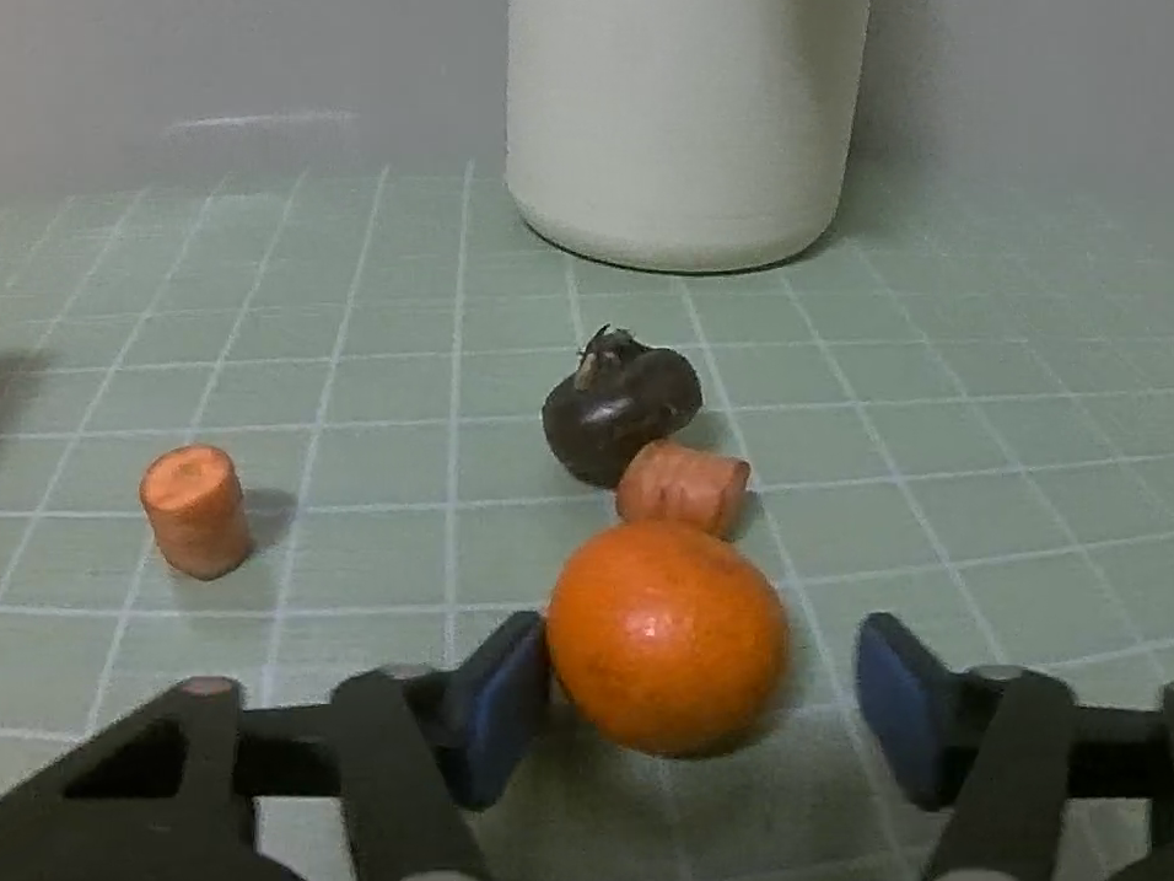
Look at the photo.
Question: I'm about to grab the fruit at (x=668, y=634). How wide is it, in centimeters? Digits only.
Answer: 3.9

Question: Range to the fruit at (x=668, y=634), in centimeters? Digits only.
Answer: 13.7

